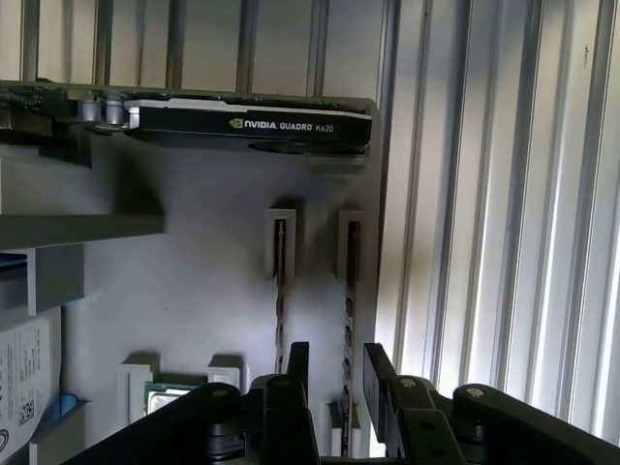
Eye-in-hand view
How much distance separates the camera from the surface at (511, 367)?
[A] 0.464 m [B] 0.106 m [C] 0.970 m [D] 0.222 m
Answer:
[D] 0.222 m
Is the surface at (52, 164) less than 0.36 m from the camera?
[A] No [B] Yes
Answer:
[B] Yes
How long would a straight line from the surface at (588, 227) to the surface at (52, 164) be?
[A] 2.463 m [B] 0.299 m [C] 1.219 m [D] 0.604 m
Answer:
[B] 0.299 m
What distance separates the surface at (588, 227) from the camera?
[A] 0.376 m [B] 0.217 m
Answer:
[B] 0.217 m
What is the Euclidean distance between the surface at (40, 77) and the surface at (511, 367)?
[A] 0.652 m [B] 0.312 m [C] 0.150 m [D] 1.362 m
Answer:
[B] 0.312 m
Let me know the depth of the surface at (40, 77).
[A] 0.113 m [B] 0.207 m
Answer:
[B] 0.207 m
